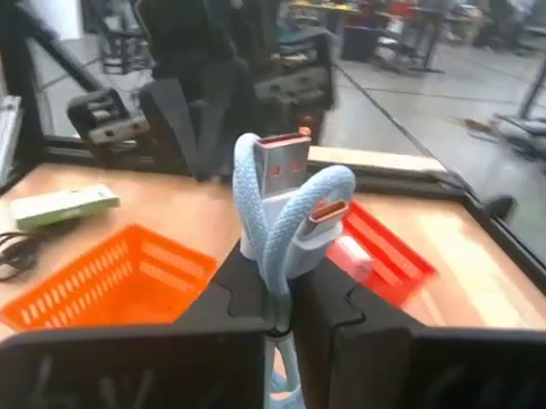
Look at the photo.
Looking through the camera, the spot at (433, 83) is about 485.4 cm away.
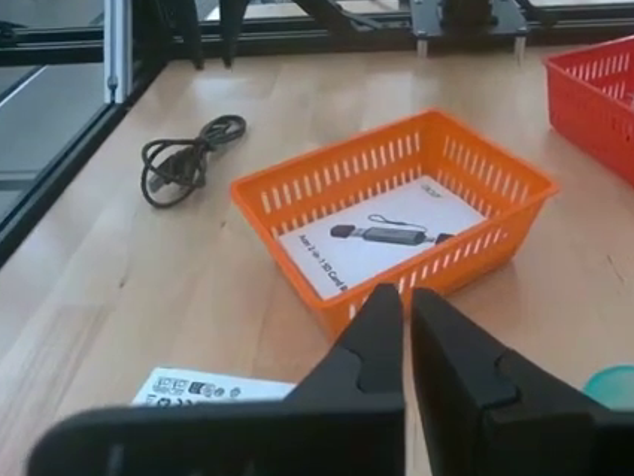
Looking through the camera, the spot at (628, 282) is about 26.4 cm away.
